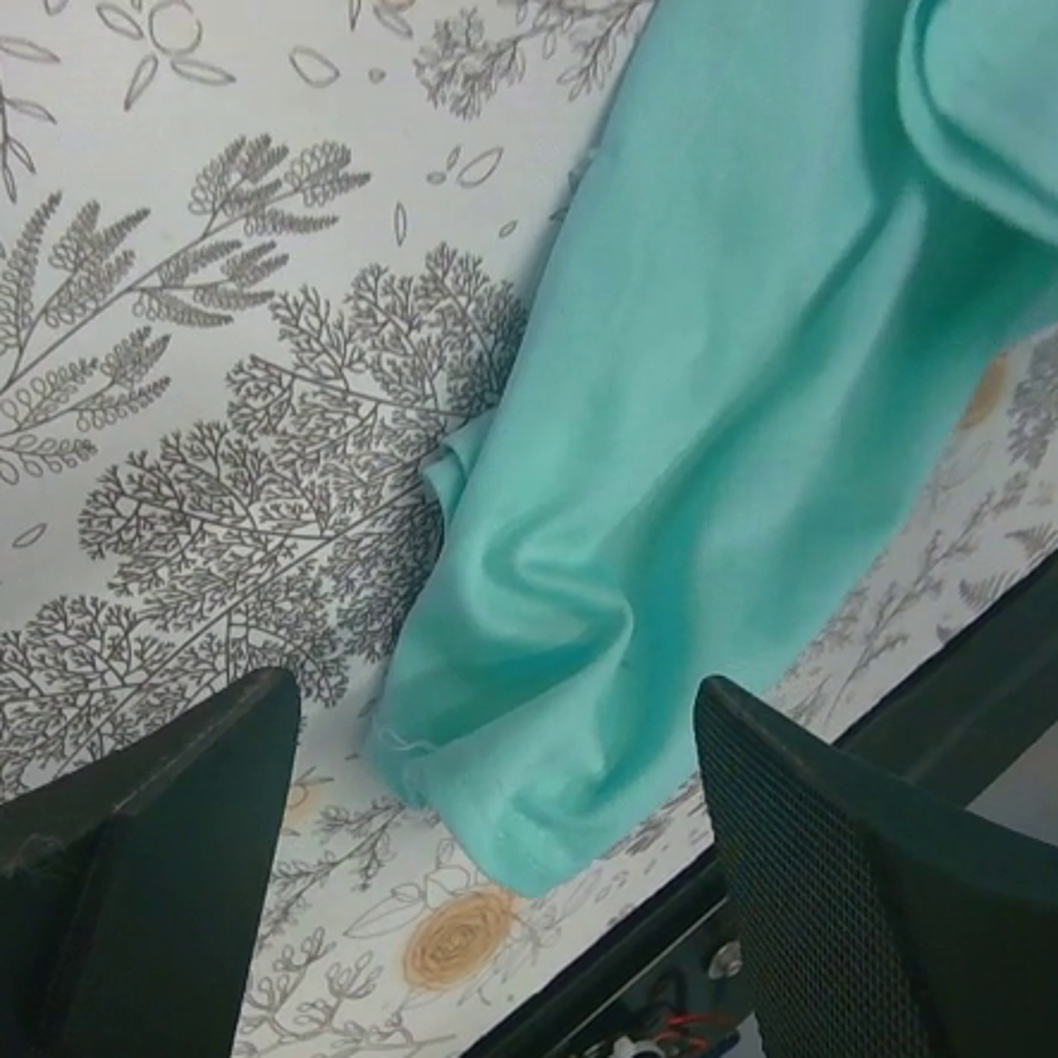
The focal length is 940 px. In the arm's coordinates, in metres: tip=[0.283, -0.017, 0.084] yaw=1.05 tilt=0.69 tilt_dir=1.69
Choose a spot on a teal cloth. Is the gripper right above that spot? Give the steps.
Teal cloth: at (841, 197)
Spot straight below the gripper: (307, 533)
Error right in the picture ≈ 0.138 m
Error up in the picture ≈ 0.063 m
Picture right, in the arm's axes = (cos(yaw), sin(yaw)) = (cos(1.05), sin(1.05)) = (0.498, 0.867)
Picture up, in the arm's axes = (-sin(yaw), cos(yaw)) = (-0.867, 0.498)
Move = error right × picture right + error up × picture up = 0.138 × (0.498, 0.867) + 0.063 × (-0.867, 0.498) = (0.014, 0.151) m
Goal = tip + move = (0.283, -0.017) + (0.014, 0.151) = (0.297, 0.134) m
Length of the move = √(0.014² + 0.151²) = 0.152 m
Lined up (within 0.02 m)? 0.152 ≥ 0.02, so no
